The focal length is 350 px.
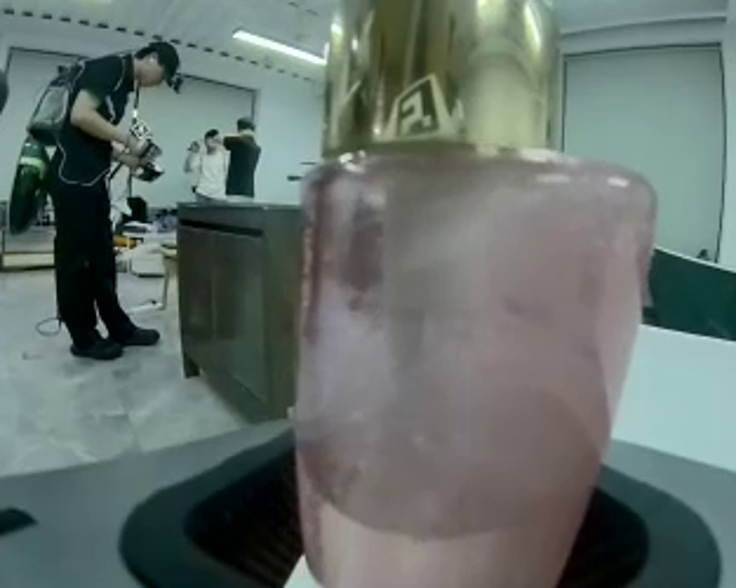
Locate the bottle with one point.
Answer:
(455, 351)

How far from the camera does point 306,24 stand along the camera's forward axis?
3225 mm

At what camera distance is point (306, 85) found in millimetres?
5207

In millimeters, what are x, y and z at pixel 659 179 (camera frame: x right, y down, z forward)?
(2518, -958, 2357)

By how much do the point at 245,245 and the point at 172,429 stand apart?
75.1 cm

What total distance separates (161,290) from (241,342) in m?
2.420

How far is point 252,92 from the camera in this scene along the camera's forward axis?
4.911m

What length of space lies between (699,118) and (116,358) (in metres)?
4.435

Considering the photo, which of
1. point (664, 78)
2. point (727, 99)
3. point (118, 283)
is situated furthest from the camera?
point (118, 283)

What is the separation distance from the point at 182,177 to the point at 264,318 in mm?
4904

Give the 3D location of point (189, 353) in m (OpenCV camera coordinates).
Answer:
(-0.785, 0.269, 1.511)

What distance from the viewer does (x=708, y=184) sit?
2053mm

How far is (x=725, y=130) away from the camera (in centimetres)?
182.0

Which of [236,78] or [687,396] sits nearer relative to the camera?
[687,396]

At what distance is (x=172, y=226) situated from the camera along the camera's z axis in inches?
183.48

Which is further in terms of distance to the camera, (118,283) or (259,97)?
(259,97)

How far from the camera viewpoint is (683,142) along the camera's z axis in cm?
213.7

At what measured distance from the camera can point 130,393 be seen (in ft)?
4.453
